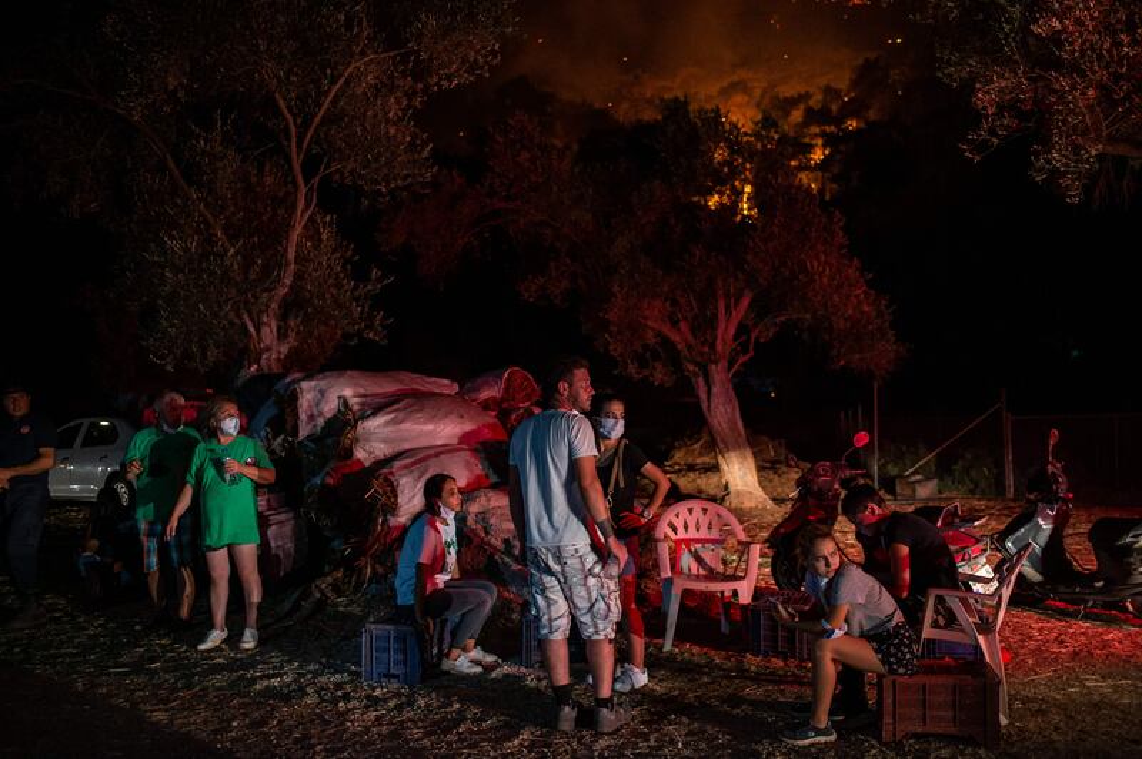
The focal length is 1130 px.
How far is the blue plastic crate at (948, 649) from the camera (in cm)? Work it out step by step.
Endpoints: (921, 648), (981, 654)
Actual size: about 36.4 cm
Apparent size = sqrt((981 - 921)^2 + (654 - 648)^2) = 60 px
Distance from the camera = focal length * actual size / apparent size = 1130 * 36.4 / 60 = 685.5 cm
